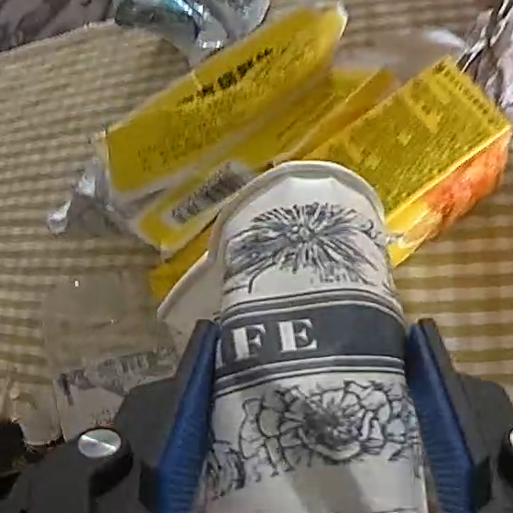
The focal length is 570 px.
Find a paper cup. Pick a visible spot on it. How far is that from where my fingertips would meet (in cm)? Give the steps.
Where the fingertips would meet: at (320, 348), depth: about 12.9 cm
Paper cup: at (317, 488), depth: about 8.8 cm
Ahead = object depth - fingertip depth = 8.8 - 12.9 = -4.1 cm
Right of the fingertips: about -0.1 cm
Down from the fingertips: about 1.5 cm
Straight-line distance = sqrt(ahead^2 + right^2 + down^2) = sqrt((-4.1)^2 + (-0.1)^2 + 1.5^2) = 4.4 cm
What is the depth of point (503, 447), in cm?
7.6
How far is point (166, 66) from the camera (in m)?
0.325
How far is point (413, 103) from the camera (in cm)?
18.7
